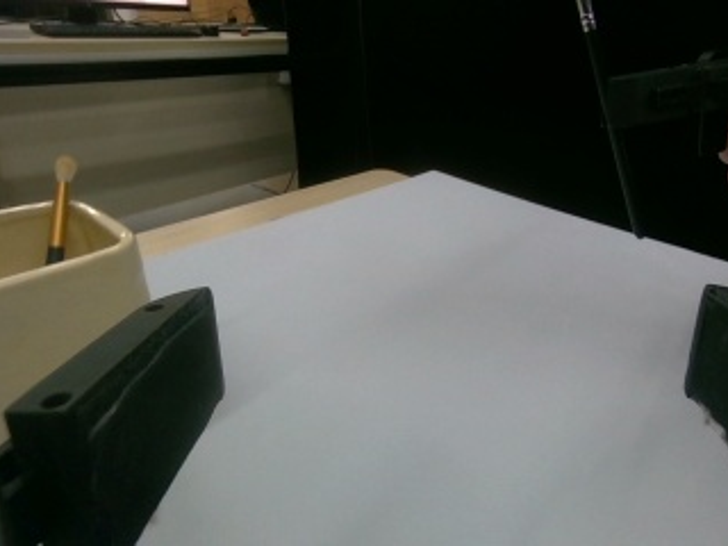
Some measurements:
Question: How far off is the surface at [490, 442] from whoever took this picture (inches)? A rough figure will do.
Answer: 11 inches

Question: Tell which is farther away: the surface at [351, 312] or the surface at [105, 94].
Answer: the surface at [105, 94]

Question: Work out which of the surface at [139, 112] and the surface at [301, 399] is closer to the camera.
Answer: the surface at [301, 399]

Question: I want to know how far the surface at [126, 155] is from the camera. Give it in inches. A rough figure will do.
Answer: 60 inches

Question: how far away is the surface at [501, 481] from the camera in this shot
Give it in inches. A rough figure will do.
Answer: 10 inches

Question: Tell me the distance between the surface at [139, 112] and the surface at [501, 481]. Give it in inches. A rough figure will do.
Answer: 61 inches

